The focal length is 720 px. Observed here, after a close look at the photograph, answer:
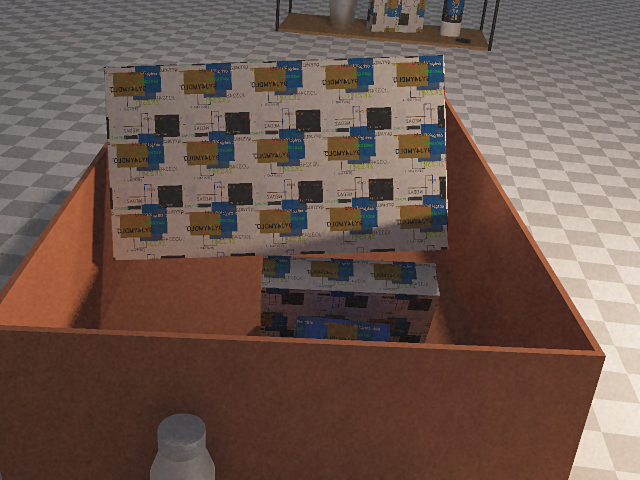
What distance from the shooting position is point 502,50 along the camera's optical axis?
2.085 m

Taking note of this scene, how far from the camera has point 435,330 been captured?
0.779 meters

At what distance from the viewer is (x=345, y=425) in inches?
19.30

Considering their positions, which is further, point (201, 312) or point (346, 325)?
point (201, 312)

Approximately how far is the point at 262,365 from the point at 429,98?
0.331 meters

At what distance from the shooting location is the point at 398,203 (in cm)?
68.4

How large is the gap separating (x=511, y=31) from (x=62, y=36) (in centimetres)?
138.5

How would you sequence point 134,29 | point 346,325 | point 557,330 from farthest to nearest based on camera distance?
1. point 134,29
2. point 346,325
3. point 557,330

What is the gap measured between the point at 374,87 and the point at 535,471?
1.190 ft

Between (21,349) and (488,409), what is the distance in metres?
0.306

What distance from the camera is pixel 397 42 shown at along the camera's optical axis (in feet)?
6.837

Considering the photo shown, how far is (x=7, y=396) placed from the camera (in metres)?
0.472

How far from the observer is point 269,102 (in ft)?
2.230

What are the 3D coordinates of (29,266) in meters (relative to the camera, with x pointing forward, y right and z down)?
(0.525, -0.211, 0.019)

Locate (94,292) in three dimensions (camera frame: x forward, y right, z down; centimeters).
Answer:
(71.2, -22.2, 5.2)

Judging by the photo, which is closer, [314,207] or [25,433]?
[25,433]

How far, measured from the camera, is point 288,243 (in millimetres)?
687
